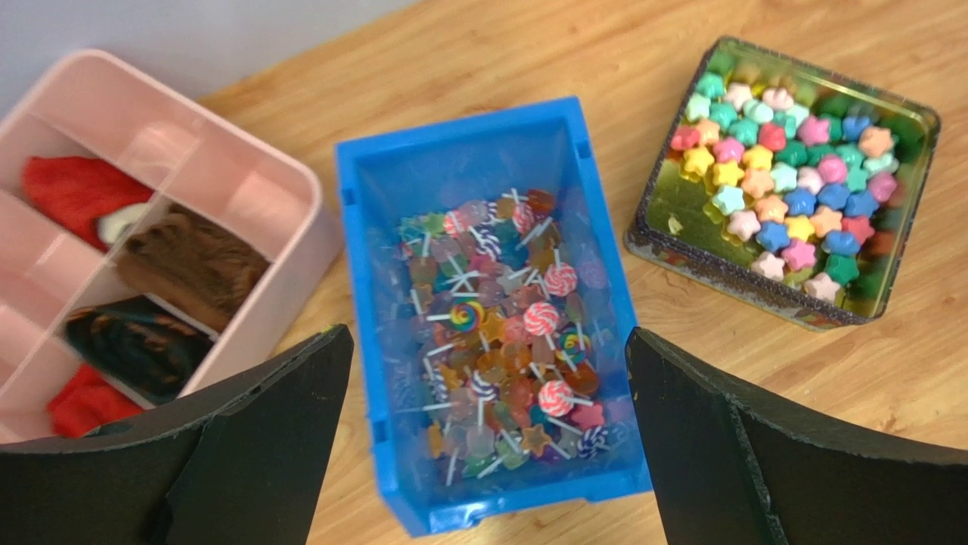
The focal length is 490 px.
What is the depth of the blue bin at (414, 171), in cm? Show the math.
Actual size ≈ 23.9 cm
Opposite edges: (450, 121), (527, 508)
Size in pixels = √((527 - 450)² + (508 - 121)²) = 395 px
Depth = focal length × actual size / size in pixels = 490 × 23.9 / 395 = 29.6 cm
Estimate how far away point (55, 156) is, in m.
0.370
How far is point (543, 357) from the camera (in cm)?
34.8
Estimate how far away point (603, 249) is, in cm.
27.5
